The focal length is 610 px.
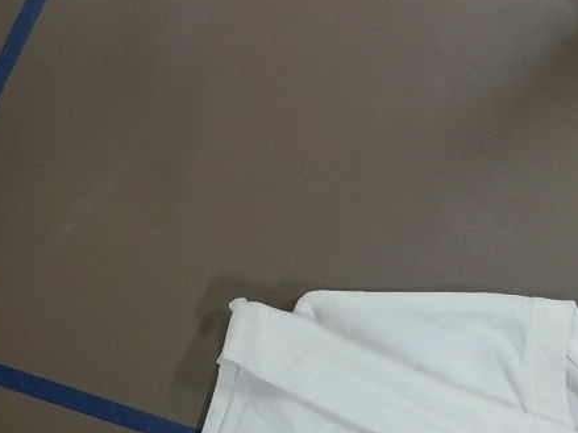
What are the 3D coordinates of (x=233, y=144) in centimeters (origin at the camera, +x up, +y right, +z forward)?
(4.2, -3.2, 35.1)

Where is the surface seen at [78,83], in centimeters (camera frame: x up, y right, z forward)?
(7.4, -11.7, 33.7)

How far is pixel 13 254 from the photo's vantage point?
308mm

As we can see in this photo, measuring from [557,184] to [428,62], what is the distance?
4.41 inches

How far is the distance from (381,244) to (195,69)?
14.8 centimetres

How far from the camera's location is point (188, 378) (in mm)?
316

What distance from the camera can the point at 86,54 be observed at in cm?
34.2

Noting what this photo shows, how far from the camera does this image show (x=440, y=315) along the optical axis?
355 millimetres

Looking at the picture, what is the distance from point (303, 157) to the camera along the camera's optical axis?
14.15 inches

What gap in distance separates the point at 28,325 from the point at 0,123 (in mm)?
110

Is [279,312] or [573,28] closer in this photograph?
[279,312]

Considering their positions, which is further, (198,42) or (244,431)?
(198,42)

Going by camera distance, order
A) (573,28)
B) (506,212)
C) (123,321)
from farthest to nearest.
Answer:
(573,28) → (506,212) → (123,321)

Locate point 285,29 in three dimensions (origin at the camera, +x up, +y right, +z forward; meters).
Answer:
(0.114, -0.003, 0.376)

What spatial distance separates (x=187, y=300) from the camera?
12.78 inches

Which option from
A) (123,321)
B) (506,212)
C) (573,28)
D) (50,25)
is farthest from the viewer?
(573,28)

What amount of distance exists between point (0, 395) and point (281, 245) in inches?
6.42

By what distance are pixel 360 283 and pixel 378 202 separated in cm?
5.0

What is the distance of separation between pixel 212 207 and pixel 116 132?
68mm

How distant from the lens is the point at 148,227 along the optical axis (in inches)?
12.93

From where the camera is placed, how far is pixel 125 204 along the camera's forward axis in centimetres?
32.8

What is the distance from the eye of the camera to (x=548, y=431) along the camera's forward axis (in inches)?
13.92
